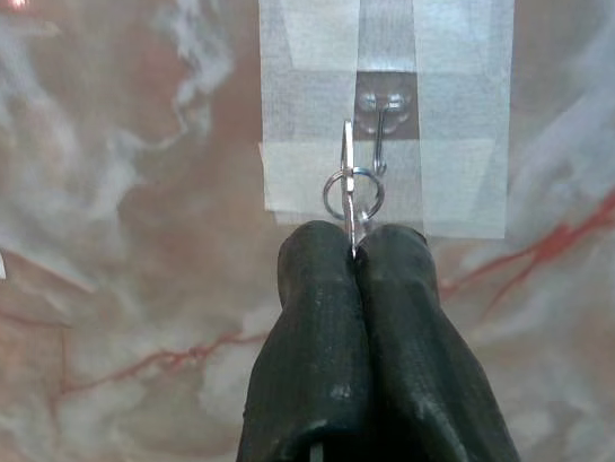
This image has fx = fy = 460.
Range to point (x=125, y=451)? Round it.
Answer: roughly 10 inches
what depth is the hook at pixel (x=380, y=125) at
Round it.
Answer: roughly 7 inches
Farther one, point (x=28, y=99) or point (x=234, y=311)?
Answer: point (x=234, y=311)
